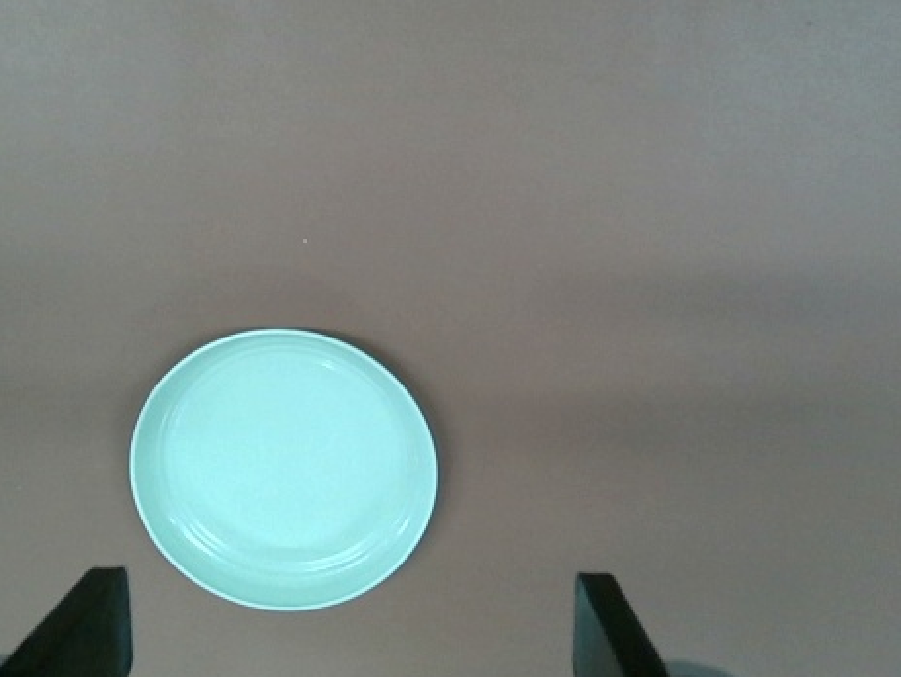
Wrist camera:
Question: how far is the green plate located at (286,468) in front of gripper along the direction its pointing
Answer: 33.8 cm

Question: Left or right: which way must the jaws travel to line up with the green plate located at (286,468)?
Answer: left

